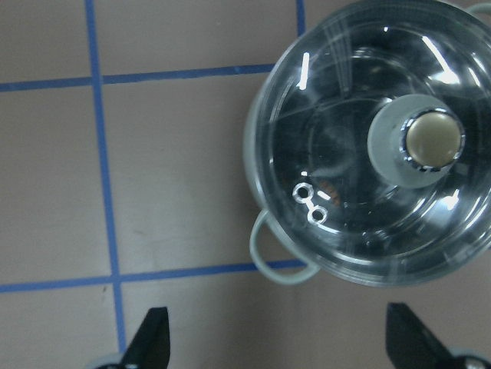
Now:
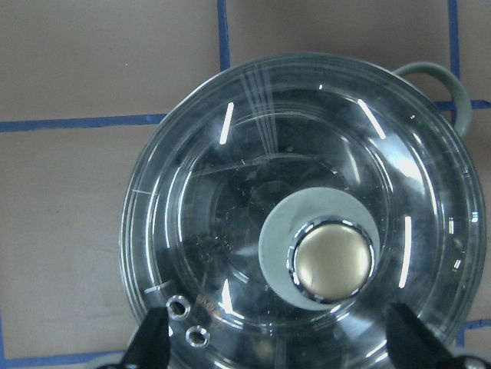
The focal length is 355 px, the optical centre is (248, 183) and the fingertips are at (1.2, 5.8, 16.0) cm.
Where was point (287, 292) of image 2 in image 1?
[390, 173]
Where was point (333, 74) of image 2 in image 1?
[406, 14]
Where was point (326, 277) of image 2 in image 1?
[433, 149]
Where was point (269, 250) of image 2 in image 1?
[378, 141]
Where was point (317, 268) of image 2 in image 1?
[425, 145]
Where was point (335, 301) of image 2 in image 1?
[439, 168]
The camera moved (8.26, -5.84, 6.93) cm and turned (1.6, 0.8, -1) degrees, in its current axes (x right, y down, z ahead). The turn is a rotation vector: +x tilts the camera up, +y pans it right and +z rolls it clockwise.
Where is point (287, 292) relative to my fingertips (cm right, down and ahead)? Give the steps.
Match in image 1: (390, 173)
Lens distortion: small
Corrected for the turn = (390, 173) rotated by (-1.6, -0.8, 1) degrees = (384, 185)
Parallax in y = 185 - 292 = -107 px
Pixels from centre = 185 - 183 = 2 px
Depth = (focal length * move down - pixels from centre * move ahead) / parallax = (355 * (-5.84) - 2 * 6.93) / (-107) = (-2073.2 - 13.86) / (-107) = -2087.06 / (-107) = 19.5 cm
Right of the camera = (x - centre x) * depth / focal length = (287 - 248) * 19.5 / 355 = 2.1 cm
Down from the camera = (y - centre y) * depth / focal length = (292 - 183) * 19.5 / 355 = 6.0 cm
From the fingertips = (right, down, depth) - fingertips = (2.1, 6.0, 19.5) - (1.2, 5.8, 16.0) = (0.9, 0.2, 3.5) cm
Is that point where the fingertips would close? no
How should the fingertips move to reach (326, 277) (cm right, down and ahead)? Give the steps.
Match in image 1: (433, 149)
Lens distortion: small
Corrected for the turn = (433, 149) rotated by (-1.6, -0.8, 1) degrees = (427, 162)
Parallax in y = 162 - 277 = -115 px
Pixels from centre = 162 - 183 = -21 px
Depth = (focal length * move down - pixels from centre * move ahead) / parallax = (355 * (-5.84) - (-21) * 6.93) / (-115) = (-2073.2 - (-145.53)) / (-115) = -1927.67 / (-115) = 16.8 cm
Right of the camera = (x - centre x) * depth / focal length = (326 - 248) * 16.8 / 355 = 3.7 cm
Down from the camera = (y - centre y) * depth / focal length = (277 - 183) * 16.8 / 355 = 4.4 cm
From the fingertips = (right, down, depth) - fingertips = (3.7, 4.4, 16.8) - (1.2, 5.8, 16.0) = (2.5, -1.4, 0.8) cm
Is that point where the fingertips would close? maybe
